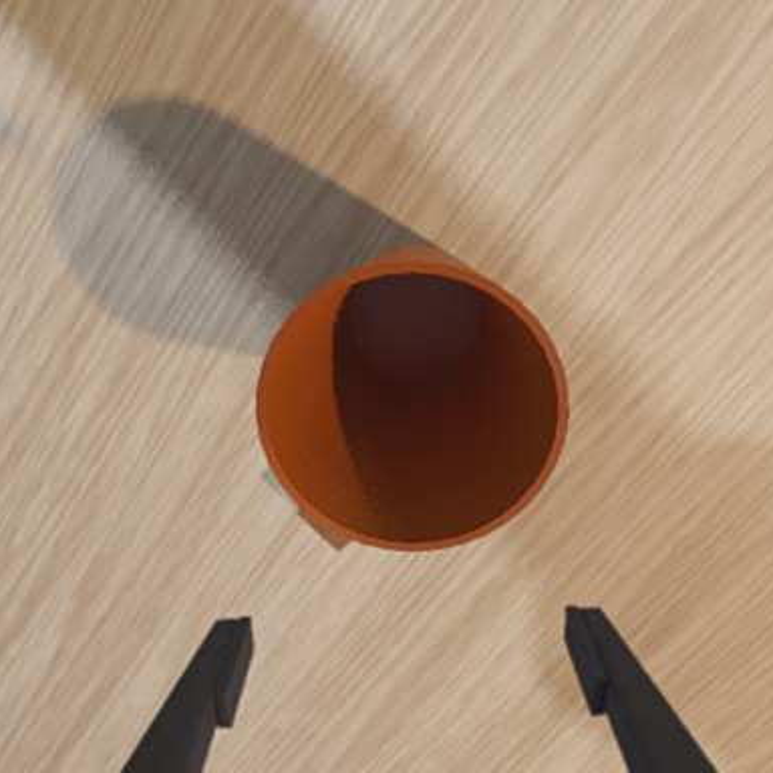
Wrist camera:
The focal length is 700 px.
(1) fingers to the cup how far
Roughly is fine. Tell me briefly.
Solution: I estimate 7 in.
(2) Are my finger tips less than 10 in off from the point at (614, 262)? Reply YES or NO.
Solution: YES
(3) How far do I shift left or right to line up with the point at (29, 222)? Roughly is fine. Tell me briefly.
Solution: Something like 6 in left.
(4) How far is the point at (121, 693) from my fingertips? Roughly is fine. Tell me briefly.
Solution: 13 in from the fingertips.
